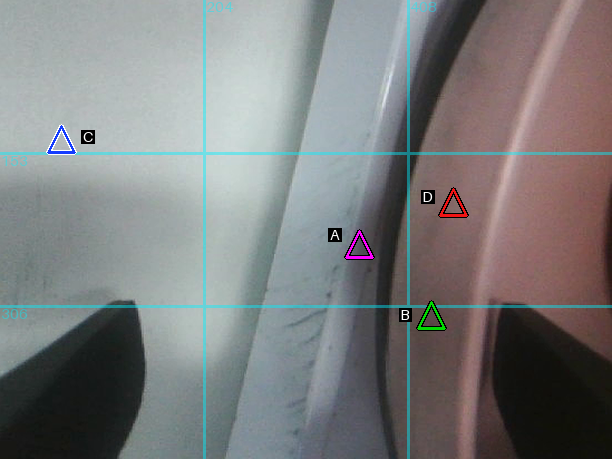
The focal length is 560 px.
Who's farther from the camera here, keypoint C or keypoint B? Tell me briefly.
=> The more distant is keypoint C.
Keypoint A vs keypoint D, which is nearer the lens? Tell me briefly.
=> Closer: keypoint D
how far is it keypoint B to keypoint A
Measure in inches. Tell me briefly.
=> roughly 1.2 inches
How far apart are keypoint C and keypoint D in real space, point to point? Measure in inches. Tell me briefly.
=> Roughly 3.6 inches.
